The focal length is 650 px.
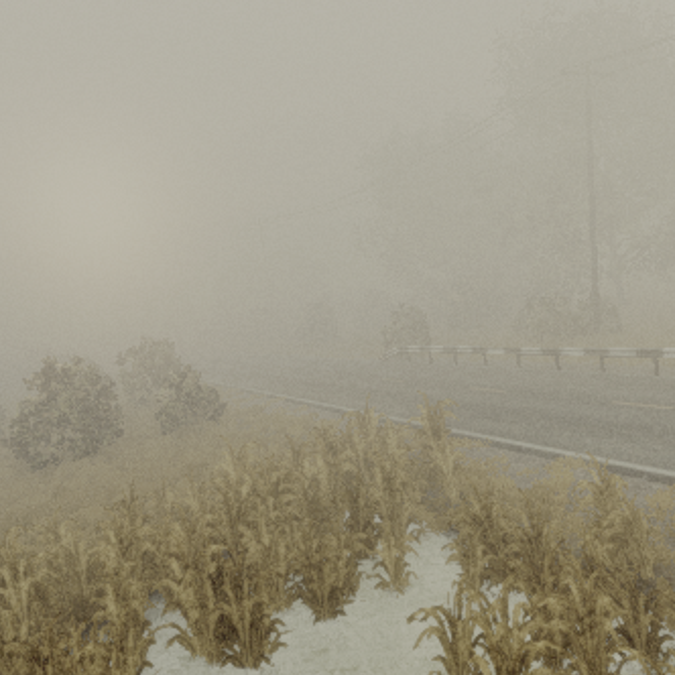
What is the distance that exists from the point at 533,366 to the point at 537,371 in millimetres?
2083

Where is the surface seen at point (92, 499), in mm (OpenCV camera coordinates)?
(-6535, 4316, 16813)

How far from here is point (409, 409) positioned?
2126 cm

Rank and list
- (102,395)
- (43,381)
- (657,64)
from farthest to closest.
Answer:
(657,64)
(102,395)
(43,381)

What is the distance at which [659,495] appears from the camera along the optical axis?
1074 centimetres

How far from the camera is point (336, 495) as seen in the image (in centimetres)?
1172

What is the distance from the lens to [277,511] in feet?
35.6

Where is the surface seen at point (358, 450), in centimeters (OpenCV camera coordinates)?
(43, 249, 1423)

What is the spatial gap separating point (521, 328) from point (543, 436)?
68.5 feet

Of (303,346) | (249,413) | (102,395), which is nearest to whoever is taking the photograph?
(102,395)

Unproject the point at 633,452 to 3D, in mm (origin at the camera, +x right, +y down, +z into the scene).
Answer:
(6021, 2381, 13681)

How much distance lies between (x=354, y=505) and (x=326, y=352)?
33.6m

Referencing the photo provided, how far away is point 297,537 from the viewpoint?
1094 centimetres

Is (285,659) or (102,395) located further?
(102,395)

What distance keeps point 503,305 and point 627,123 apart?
13191 millimetres

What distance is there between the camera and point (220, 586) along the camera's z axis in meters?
9.05

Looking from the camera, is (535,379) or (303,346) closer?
(535,379)

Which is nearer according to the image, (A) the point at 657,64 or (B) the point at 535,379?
(B) the point at 535,379

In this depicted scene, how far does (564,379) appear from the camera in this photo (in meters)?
22.0

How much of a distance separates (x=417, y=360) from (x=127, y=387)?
1485 centimetres
